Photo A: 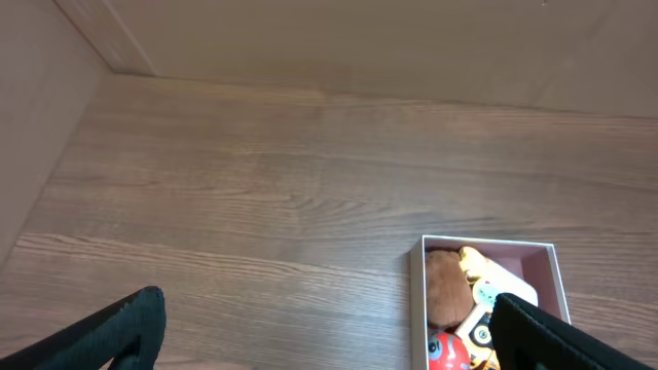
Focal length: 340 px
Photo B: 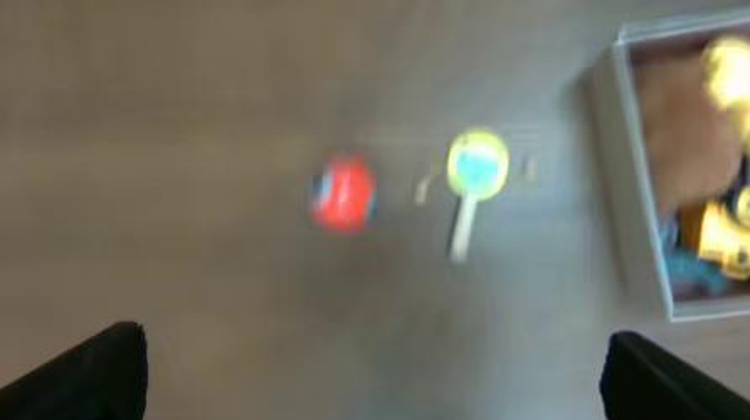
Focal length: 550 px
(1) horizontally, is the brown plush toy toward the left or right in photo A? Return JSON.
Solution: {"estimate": "right"}
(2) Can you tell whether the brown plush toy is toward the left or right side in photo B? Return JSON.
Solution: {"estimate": "right"}
